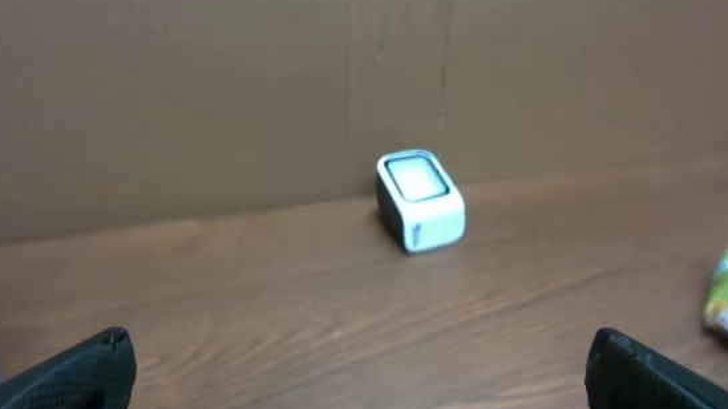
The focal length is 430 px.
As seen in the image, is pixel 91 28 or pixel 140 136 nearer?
pixel 91 28

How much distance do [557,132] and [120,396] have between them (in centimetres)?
76.8

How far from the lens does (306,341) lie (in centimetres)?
44.0

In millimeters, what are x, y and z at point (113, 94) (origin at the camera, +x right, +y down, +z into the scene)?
(-322, -141, 543)

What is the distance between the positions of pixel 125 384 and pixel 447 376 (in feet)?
1.194

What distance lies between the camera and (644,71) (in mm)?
719

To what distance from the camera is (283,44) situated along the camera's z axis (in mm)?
563

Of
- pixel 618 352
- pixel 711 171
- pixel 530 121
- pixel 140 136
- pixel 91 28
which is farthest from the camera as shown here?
pixel 711 171

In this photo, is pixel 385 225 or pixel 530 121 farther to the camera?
pixel 530 121

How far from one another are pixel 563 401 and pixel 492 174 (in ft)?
1.403

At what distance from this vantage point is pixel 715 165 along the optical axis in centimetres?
80.9

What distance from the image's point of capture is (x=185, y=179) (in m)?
0.620

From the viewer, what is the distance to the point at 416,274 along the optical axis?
0.535 metres

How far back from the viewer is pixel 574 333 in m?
0.454

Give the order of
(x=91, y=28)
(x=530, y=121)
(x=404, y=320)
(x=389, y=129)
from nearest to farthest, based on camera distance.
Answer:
(x=404, y=320) < (x=91, y=28) < (x=389, y=129) < (x=530, y=121)

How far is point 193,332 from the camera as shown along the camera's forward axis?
0.448 meters

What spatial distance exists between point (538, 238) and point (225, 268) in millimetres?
422

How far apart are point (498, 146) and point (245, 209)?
426 millimetres

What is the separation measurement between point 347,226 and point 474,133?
0.856ft

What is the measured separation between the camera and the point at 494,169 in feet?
2.436

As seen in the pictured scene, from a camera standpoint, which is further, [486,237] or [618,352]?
[486,237]

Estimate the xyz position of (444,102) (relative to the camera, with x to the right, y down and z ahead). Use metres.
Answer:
(0.122, -0.155, 0.659)

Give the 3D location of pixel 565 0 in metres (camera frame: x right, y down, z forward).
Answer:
(0.293, -0.297, 0.626)
